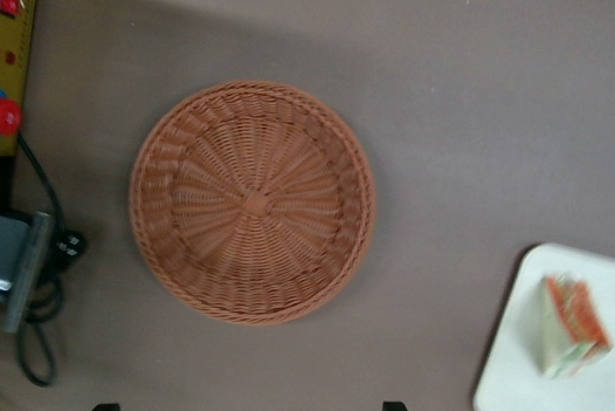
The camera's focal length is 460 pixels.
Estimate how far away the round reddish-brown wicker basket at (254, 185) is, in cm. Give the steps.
Actual size: about 29.3 cm
Edge pixels: (130, 202), (374, 202)
Size in the image = 374 - 130 = 244 px
Depth = focal length * actual size / size in the image = 460 * 29.3 / 244 = 55.2 cm
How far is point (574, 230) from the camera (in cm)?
60.6
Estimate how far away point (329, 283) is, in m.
0.562
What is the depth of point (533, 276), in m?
0.612
